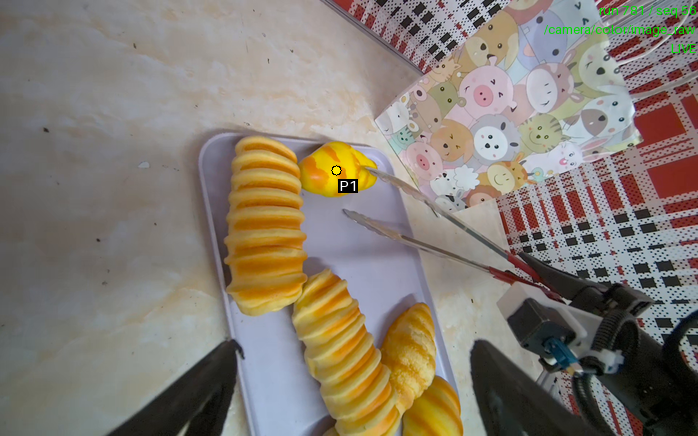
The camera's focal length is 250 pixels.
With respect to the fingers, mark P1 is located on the left.
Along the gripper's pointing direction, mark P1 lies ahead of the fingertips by 20.2 centimeters.
